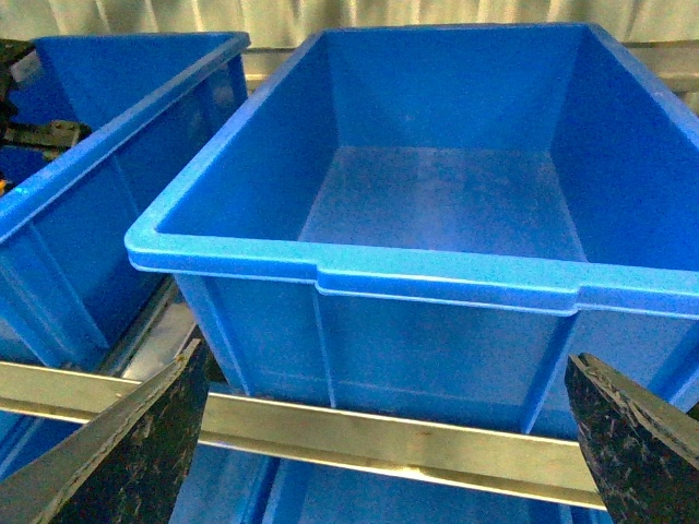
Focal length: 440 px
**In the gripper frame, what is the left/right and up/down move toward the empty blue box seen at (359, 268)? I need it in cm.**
left by 0.3 and down by 3.0

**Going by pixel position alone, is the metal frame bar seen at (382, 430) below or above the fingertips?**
below

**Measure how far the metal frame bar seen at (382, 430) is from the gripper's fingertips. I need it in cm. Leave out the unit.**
23.0

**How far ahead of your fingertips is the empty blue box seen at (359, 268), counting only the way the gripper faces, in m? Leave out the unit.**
0.097

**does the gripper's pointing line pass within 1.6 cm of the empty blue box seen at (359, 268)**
no

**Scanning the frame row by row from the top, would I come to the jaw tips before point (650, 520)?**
yes

